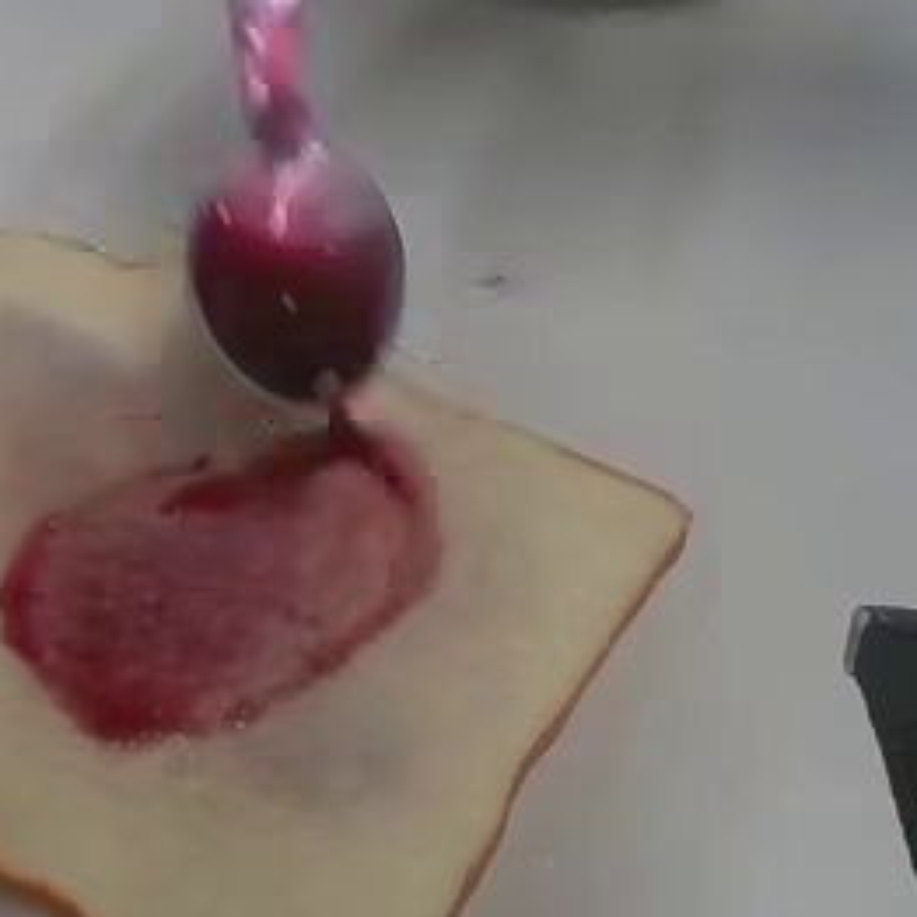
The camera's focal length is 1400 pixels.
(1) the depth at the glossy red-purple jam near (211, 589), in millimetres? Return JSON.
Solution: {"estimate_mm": 194}
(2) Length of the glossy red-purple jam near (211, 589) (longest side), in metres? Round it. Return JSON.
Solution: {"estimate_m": 0.06}
